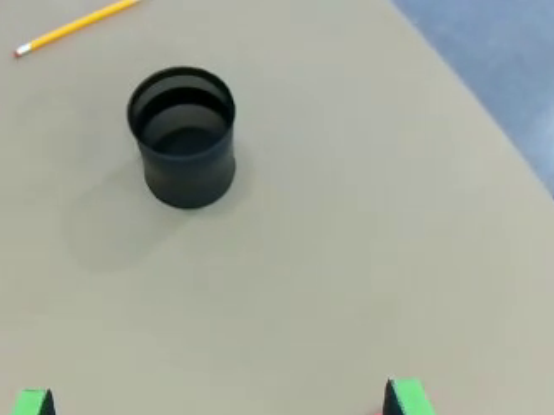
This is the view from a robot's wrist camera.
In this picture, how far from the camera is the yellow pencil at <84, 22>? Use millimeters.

595 millimeters

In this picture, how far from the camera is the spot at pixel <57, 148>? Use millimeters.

542 millimeters

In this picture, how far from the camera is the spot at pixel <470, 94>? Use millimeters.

594 millimeters

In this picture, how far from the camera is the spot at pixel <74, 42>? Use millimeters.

589 millimeters

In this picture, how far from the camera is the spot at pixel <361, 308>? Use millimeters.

503 millimeters

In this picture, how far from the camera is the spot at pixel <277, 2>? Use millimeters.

623 millimeters

